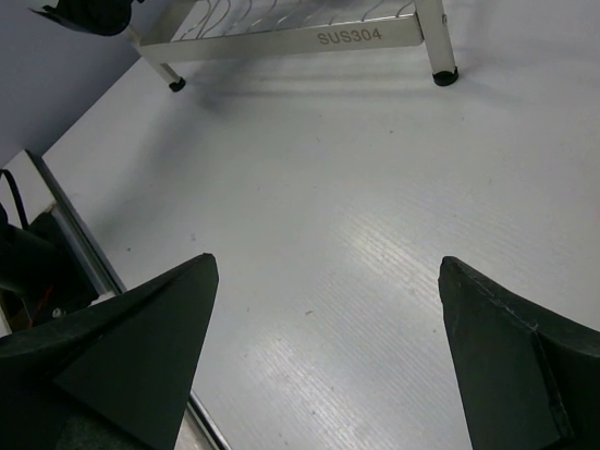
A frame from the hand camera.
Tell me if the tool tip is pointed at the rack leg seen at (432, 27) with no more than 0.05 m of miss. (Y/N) N
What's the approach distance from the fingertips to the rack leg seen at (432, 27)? 26.4 cm
